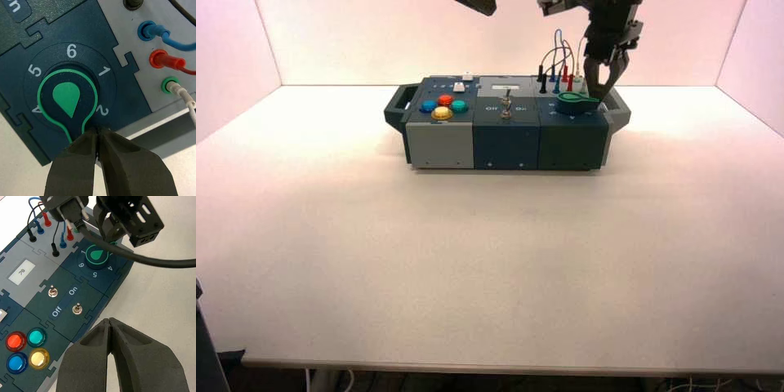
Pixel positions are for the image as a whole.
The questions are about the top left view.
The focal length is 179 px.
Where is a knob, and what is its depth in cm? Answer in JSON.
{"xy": [67, 101], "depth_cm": 12.1}
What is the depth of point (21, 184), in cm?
28.1
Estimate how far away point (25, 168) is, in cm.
27.1
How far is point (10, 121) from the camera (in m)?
0.149
